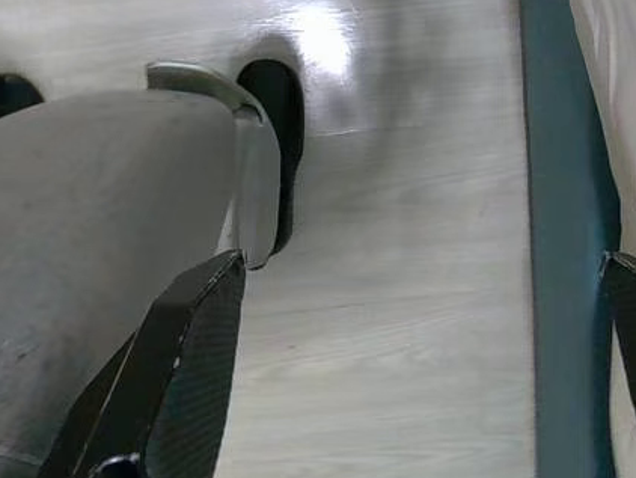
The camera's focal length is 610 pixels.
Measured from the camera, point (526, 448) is 72cm away.
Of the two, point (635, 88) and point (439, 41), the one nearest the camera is point (635, 88).
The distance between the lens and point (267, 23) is 56cm.
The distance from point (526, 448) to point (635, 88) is 57cm.
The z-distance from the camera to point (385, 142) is 59cm.
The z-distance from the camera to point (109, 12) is 55cm.
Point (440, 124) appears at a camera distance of 59cm.
